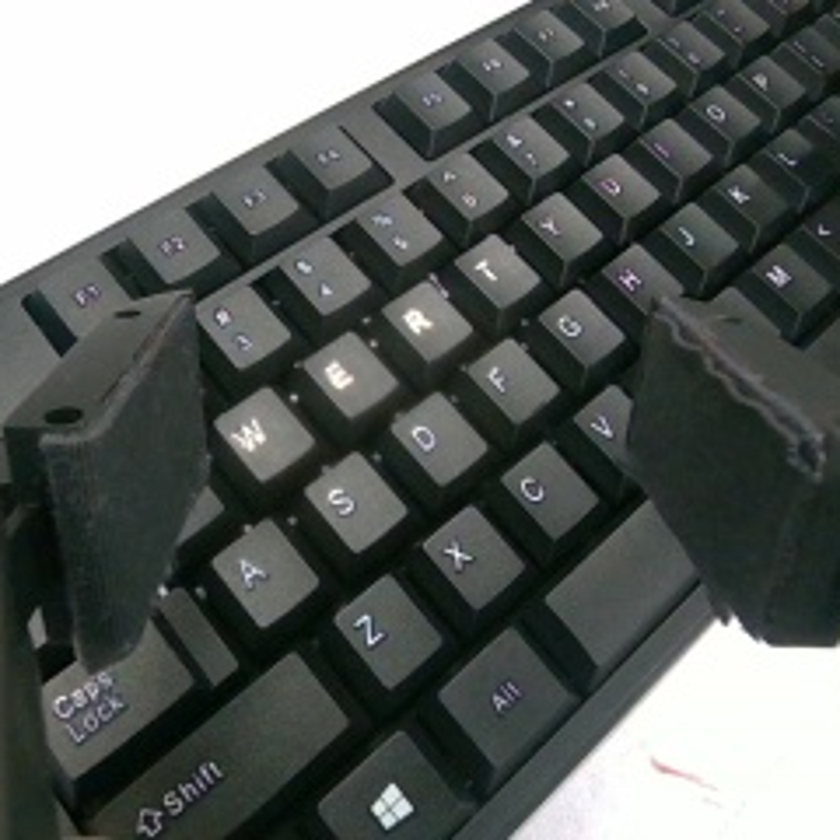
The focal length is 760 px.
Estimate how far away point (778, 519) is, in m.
0.076
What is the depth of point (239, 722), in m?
0.112
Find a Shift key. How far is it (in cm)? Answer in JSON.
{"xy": [236, 764], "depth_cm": 10.9}
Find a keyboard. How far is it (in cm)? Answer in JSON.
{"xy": [432, 607], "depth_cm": 12.6}
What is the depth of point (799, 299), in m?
0.156
